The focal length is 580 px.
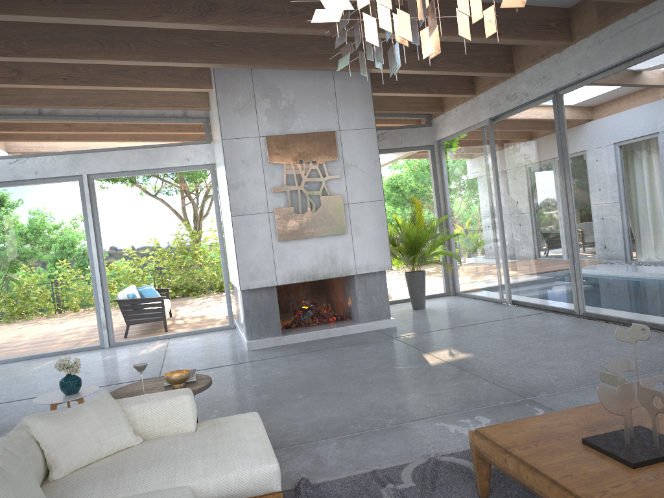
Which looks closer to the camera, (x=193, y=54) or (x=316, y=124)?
(x=193, y=54)

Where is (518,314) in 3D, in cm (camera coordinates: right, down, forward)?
(246, 87, 757)

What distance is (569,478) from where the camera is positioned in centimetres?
216

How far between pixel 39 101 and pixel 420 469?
755 centimetres

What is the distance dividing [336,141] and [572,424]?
5.45 meters

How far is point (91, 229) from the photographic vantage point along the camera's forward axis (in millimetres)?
8798

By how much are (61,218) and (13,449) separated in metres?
7.14

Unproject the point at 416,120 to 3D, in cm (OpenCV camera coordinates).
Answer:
(149, -226, 1010)

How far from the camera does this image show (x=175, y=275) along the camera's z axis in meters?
9.15

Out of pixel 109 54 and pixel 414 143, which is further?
pixel 414 143

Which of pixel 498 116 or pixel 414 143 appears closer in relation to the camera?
pixel 498 116

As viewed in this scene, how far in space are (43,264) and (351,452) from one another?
271 inches

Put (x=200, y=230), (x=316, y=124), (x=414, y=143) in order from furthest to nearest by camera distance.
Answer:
(x=414, y=143) > (x=200, y=230) > (x=316, y=124)

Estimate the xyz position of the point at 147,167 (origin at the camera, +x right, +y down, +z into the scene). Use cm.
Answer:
(-288, -127, 899)

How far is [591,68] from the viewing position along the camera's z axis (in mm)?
6146

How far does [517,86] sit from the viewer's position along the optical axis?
7505 mm

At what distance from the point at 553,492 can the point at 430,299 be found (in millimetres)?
7943

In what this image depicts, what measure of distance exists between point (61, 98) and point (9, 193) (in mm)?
1665

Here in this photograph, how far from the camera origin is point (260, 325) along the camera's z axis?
7451mm

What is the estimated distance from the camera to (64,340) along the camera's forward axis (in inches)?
345

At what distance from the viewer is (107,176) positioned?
29.1 ft

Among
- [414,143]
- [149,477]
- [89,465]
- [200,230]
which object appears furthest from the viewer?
[414,143]

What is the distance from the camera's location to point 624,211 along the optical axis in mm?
6116
